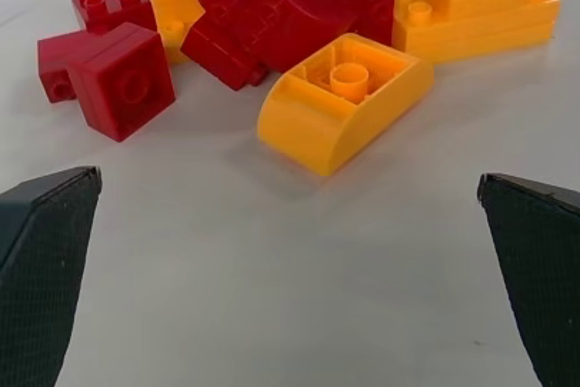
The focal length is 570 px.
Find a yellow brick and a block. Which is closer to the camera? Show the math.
Yellow brick: pixel (176, 9), depth ≈ 22.8 cm
Block: pixel (345, 94), depth ≈ 17.9 cm
Comparison: 17.9 < 22.8
Answer: block
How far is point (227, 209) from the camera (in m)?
0.176
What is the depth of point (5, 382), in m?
0.064
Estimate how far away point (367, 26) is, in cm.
20.6
